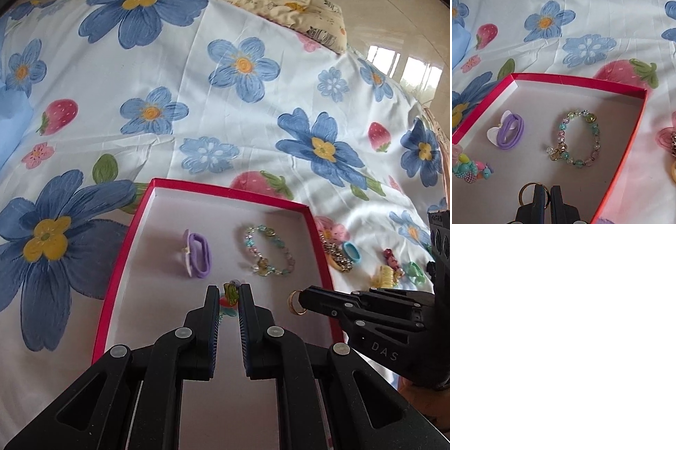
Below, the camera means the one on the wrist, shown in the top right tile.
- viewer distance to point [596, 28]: 38.7cm
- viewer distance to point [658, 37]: 31.7cm
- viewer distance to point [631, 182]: 14.9cm
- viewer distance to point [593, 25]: 39.2cm
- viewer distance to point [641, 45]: 30.9cm
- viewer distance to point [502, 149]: 20.9cm
